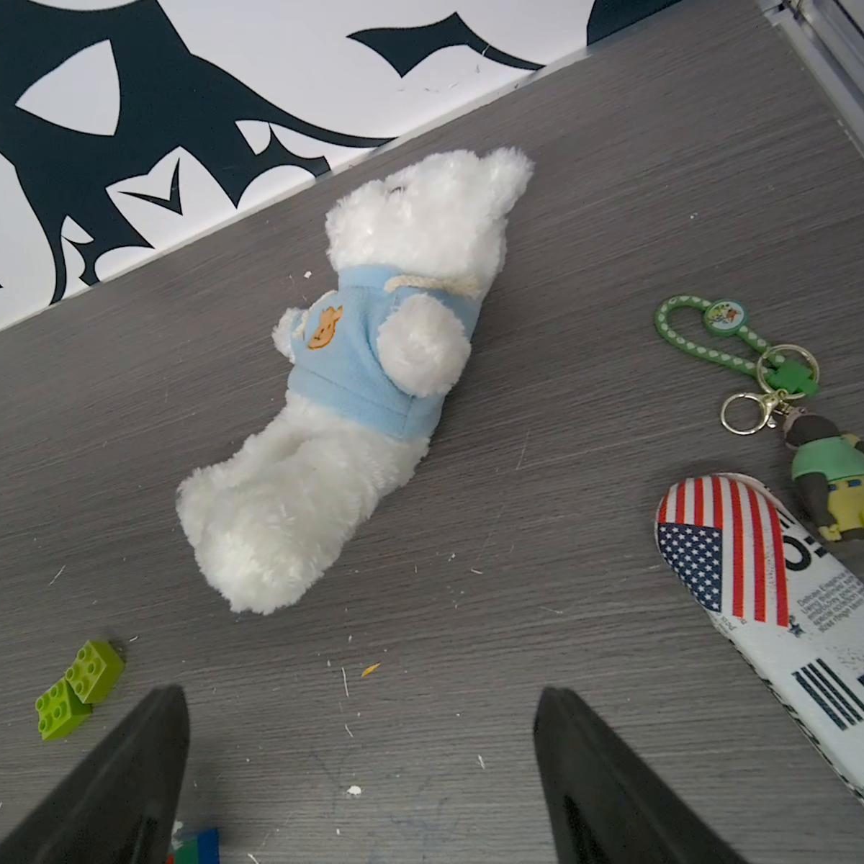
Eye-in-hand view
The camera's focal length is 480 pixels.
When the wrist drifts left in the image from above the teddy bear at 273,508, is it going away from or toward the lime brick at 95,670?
Toward

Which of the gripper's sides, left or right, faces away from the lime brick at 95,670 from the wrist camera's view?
Right

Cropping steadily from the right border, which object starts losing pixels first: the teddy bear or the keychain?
The keychain

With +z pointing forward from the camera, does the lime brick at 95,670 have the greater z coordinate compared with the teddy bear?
Yes

